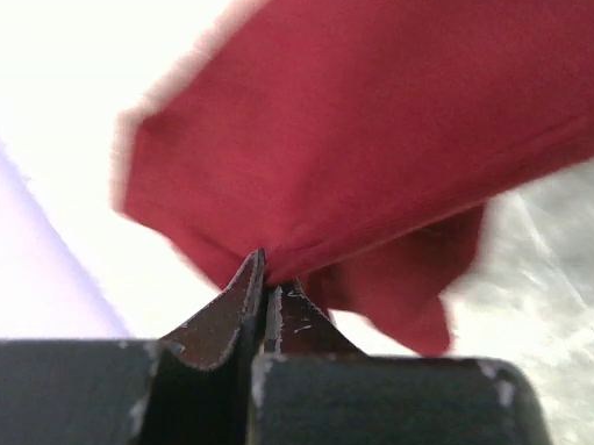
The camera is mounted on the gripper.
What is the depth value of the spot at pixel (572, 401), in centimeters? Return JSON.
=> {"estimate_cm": 21.0}
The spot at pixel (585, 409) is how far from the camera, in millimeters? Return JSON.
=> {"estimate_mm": 209}
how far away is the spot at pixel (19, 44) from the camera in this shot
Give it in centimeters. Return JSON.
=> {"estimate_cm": 25.1}
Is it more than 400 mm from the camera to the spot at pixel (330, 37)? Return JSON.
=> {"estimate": false}
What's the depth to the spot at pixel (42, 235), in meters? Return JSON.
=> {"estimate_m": 0.339}
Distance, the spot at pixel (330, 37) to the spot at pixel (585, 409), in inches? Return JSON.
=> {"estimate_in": 7.8}
